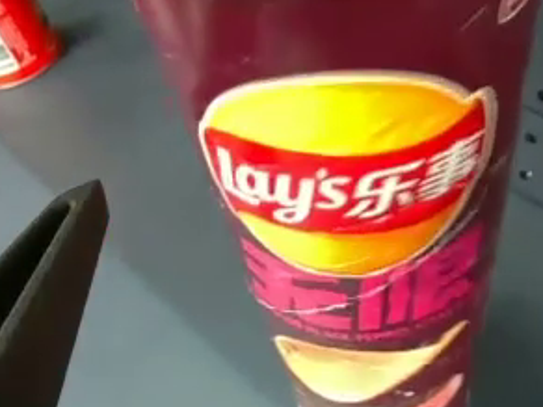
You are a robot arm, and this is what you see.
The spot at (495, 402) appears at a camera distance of 22.9 cm.
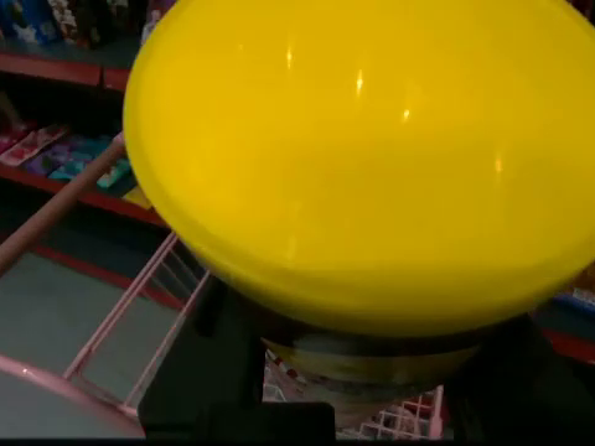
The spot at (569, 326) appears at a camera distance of 74.3 cm.
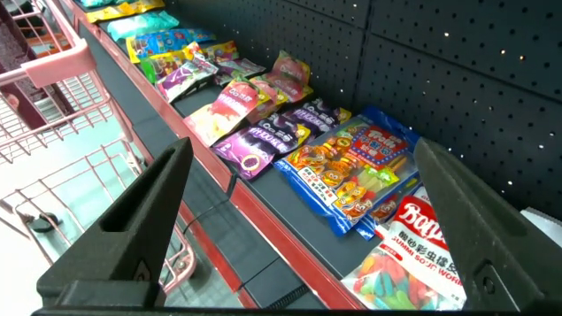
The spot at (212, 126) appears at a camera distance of 57.7 cm.
